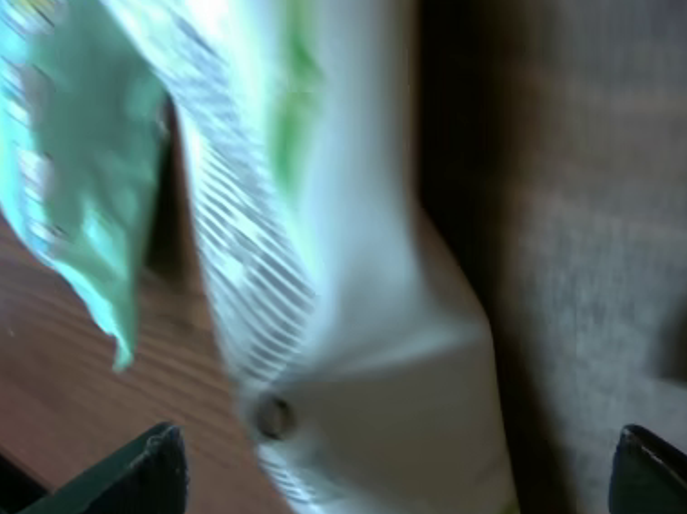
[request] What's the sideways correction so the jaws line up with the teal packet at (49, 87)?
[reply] left: 0.069 m
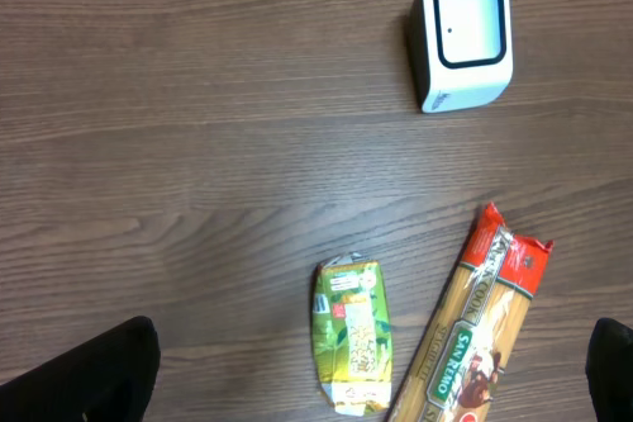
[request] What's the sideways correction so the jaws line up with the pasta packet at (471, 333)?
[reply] right: 0.097 m
